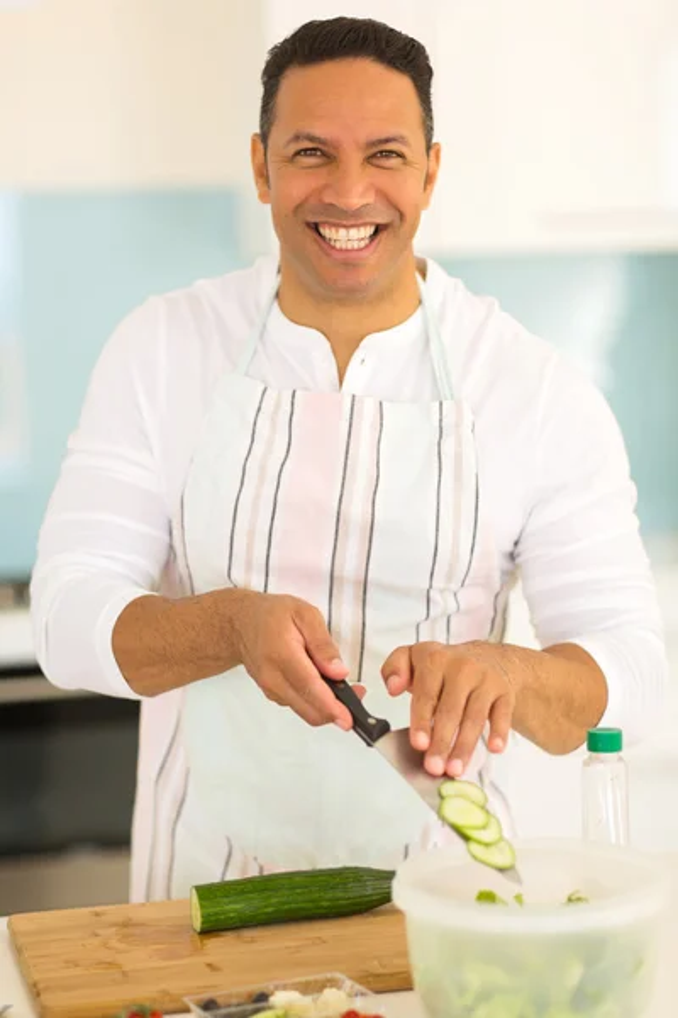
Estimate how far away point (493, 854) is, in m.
1.695
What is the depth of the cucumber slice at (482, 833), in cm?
169.7
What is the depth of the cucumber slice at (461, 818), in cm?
170.8
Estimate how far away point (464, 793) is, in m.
1.740
